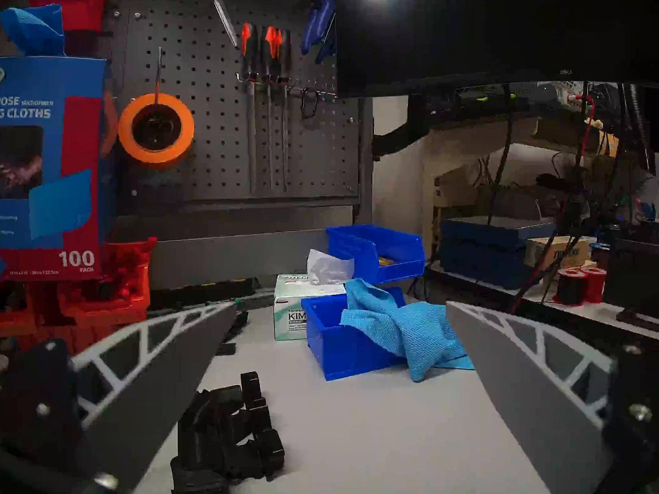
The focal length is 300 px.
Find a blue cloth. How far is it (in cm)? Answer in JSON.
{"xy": [416, 332], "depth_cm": 37.4}
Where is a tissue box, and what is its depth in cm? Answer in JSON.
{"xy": [291, 289], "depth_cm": 50.3}
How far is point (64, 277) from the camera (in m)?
0.284
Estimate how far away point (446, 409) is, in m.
0.321
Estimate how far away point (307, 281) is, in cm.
54.2
